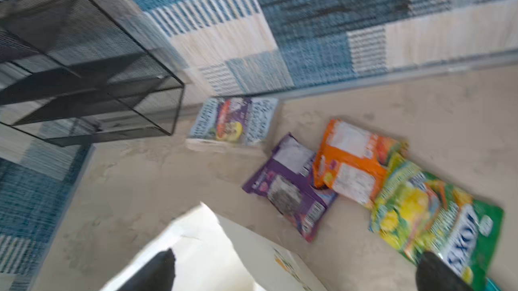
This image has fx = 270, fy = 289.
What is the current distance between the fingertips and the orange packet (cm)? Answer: 38.8
